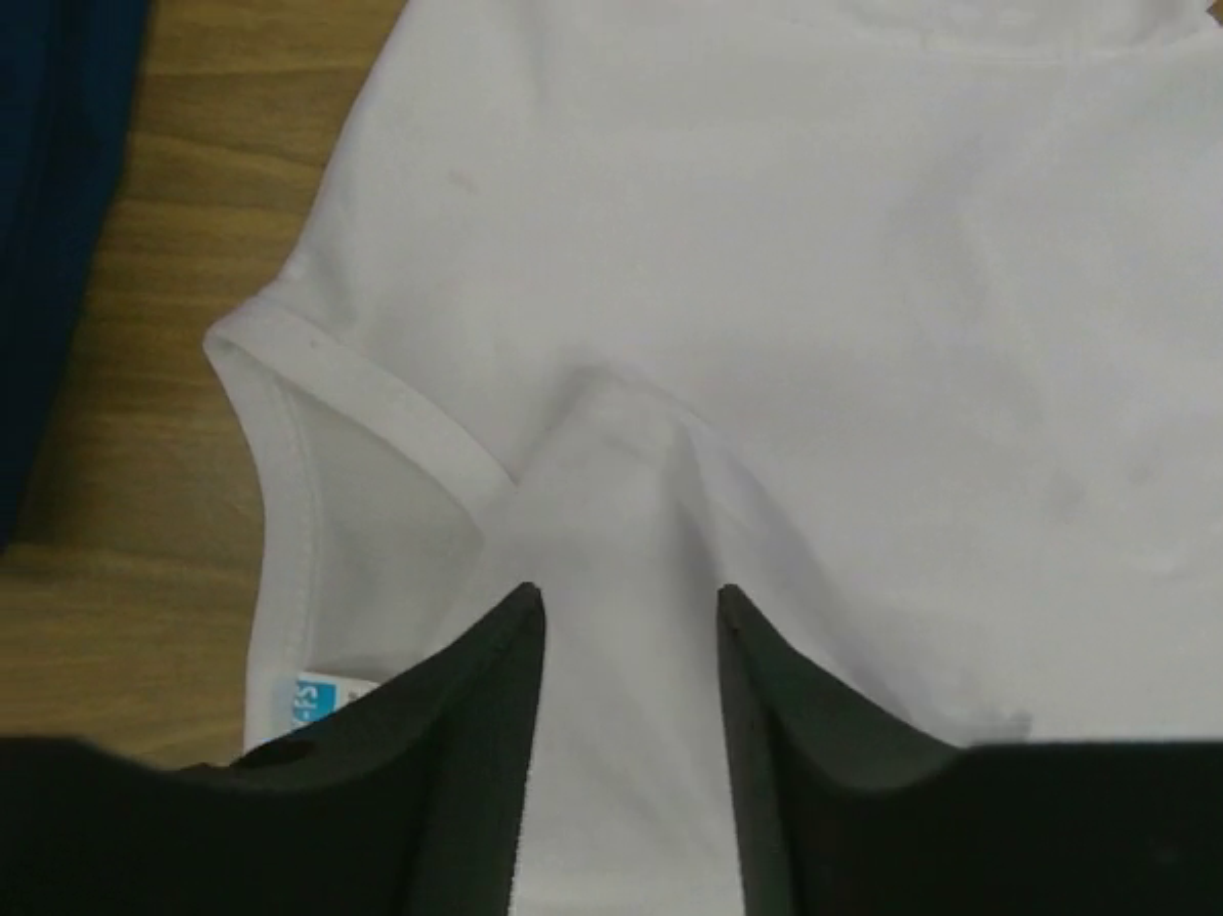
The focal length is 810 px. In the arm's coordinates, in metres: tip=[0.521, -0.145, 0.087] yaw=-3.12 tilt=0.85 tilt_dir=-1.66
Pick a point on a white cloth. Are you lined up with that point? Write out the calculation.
White cloth: pixel (931, 287)
Going straight down, the gripper lands at: (608, 566)
Gap right in the picture ≈ 0.087 m
Gap up in the picture ≈ 0.073 m
Picture right, in the arm's axes = (cos(yaw), sin(yaw)) = (cos(-3.12), sin(-3.12)) = (-1.000, -0.022)
Picture up, in the arm's axes = (-sin(yaw), cos(yaw)) = (0.022, -1.000)
Move = gap right × picture right + gap up × picture up = 0.087 × (-1.000, -0.022) + 0.073 × (0.022, -1.000) = (-0.085, -0.075) m
New position = tip + move = (0.521, -0.145) + (-0.085, -0.075) = (0.436, -0.220) m
Distance to move = √((-0.085)² + (-0.075)²) = 0.113 m
Lined up (within 0.02 m)? 0.113 ≥ 0.02, so no
